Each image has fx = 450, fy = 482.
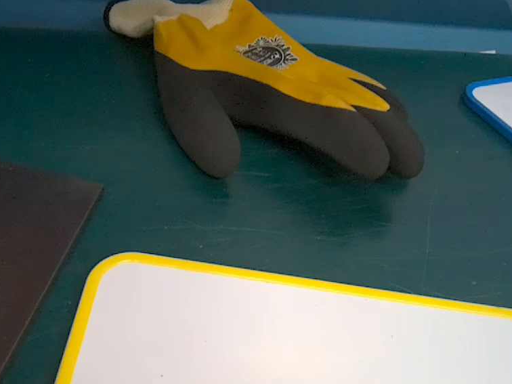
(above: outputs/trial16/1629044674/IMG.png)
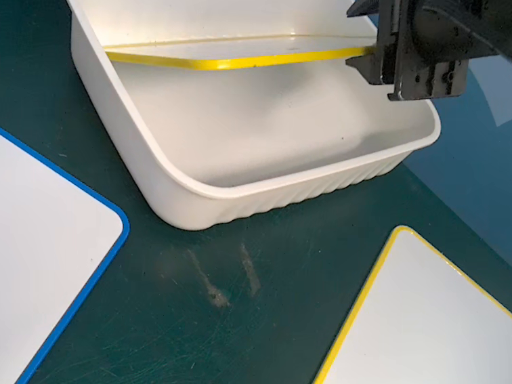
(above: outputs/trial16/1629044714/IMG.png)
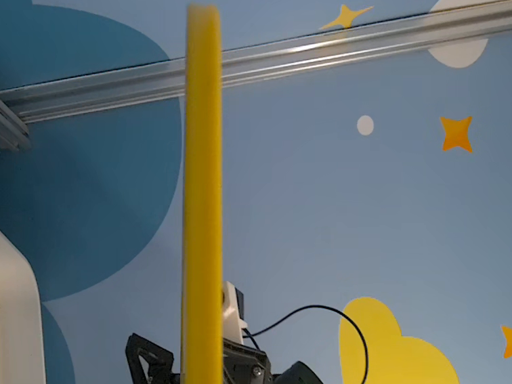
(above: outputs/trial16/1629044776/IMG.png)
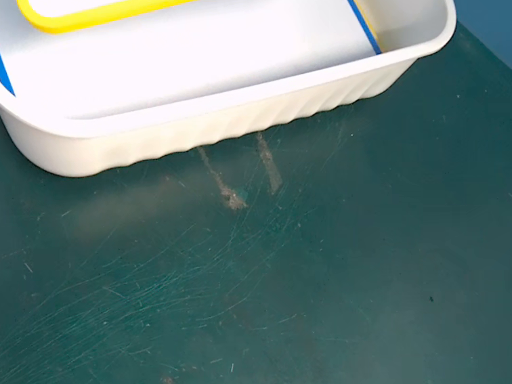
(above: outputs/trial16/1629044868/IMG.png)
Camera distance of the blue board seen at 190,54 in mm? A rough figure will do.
Measured from the camera, the blue board seen at 190,54 is 355 mm away.
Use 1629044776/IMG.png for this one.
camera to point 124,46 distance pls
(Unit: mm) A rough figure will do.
Relative to the camera, point 124,46 sits at a depth of 580 mm.
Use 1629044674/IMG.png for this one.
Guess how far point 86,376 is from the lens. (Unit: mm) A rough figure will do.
Along the camera's viewing axis, point 86,376 is 160 mm out.
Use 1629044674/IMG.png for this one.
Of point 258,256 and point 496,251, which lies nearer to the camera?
From the camera's viewpoint, the closer of point 258,256 and point 496,251 is point 258,256.
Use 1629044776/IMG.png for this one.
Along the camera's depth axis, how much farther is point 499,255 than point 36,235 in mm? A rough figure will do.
Taking point 36,235 as the reference, point 499,255 is farther away by 100 mm.
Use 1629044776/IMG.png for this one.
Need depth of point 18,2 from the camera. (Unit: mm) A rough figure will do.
Point 18,2 appears at a camera distance of 463 mm.
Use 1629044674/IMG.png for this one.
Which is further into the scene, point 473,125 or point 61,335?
Seen from the camera, of point 473,125 and point 61,335 the further one is point 473,125.
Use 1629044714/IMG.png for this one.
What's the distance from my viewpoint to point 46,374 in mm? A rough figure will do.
From the lens, point 46,374 is about 267 mm away.
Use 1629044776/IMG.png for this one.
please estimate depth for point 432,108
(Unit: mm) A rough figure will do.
The distance from the camera to point 432,108 is 734 mm.
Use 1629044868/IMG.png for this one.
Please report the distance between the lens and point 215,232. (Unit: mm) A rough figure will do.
The distance from the camera to point 215,232 is 315 mm.
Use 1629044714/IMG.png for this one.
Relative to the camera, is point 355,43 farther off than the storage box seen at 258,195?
yes
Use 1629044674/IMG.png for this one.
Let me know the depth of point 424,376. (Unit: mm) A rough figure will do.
The range from the camera to point 424,376 is 190 mm.
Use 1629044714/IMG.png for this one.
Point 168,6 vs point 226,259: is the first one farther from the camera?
yes
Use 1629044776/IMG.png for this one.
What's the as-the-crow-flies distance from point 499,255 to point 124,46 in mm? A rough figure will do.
The actual distance between point 499,255 and point 124,46 is close to 589 mm.
